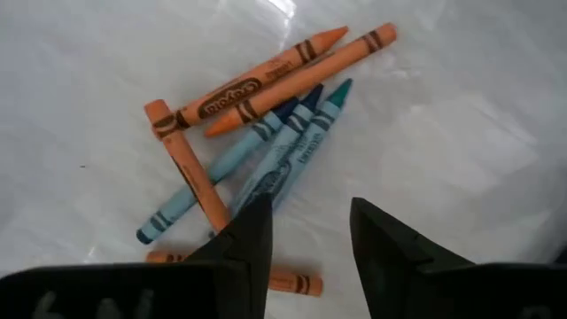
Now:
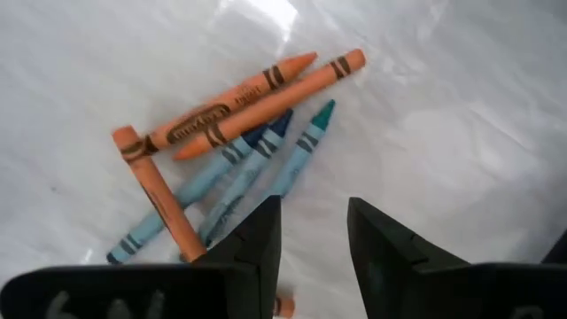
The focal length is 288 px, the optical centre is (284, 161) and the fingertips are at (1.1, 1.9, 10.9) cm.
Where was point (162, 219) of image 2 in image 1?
[194, 194]
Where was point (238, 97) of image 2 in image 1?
[270, 72]
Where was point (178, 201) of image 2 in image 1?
[209, 177]
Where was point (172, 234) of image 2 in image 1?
[203, 210]
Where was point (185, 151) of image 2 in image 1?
[216, 127]
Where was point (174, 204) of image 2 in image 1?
[206, 179]
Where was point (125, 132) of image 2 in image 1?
[157, 106]
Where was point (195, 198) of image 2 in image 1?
[225, 175]
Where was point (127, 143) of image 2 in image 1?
[159, 118]
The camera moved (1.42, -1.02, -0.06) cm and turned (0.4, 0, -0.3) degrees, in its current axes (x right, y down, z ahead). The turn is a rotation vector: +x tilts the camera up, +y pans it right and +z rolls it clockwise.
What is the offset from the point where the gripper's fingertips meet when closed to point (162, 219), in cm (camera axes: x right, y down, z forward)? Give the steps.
Match in image 1: (194, 194)
Lens distortion: small
Without the rotation = (194, 194) rotated by (-0.4, 0, 0.3) degrees = (194, 196)
Shift in x = 194 − 162 = 32 px
Pixels from centre = 194 − 284 = -90 px
Depth = (focal length × move right − pixels from centre × move ahead) / shift = (288 × 1.42 − (-90) × (-0.06)) / 32 = (408.96 − 5.4) / 32 = 403.56 / 32 = 12.6 cm
Right of the camera = (x − centre x) × depth / focal length = (162 − 284) × 12.6 / 288 = -5.3 cm
Down from the camera = (y − centre y) × depth / focal length = (219 − 161) × 12.6 / 288 = 2.5 cm
Offset = (right, down, depth) − fingertips = (-5.3, 2.5, 12.6) − (1.1, 1.9, 10.9) = (-6.4, 0.6, 1.7) cm
Is that point where the fingertips would close? no
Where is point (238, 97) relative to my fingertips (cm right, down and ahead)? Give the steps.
Match in image 1: (270, 72)
Lens distortion: small
Without the rotation = (270, 72) rotated by (-0.4, 0, 0.3) degrees = (270, 74)
Shift in x = 270 − 238 = 32 px
Pixels from centre = 270 − 284 = -14 px
Depth = (focal length × move right − pixels from centre × move ahead) / shift = (288 × 1.42 − (-14) × (-0.06)) / 32 = (408.96 − 0.84) / 32 = 408.12 / 32 = 12.8 cm
Right of the camera = (x − centre x) × depth / focal length = (238 − 284) × 12.8 / 288 = -2.0 cm
Down from the camera = (y − centre y) × depth / focal length = (97 − 161) × 12.8 / 288 = -2.8 cm
Offset = (right, down, depth) − fingertips = (-2.0, -2.8, 12.8) − (1.1, 1.9, 10.9) = (-3.1, -4.7, 1.9) cm
Is that point where the fingertips would close? no
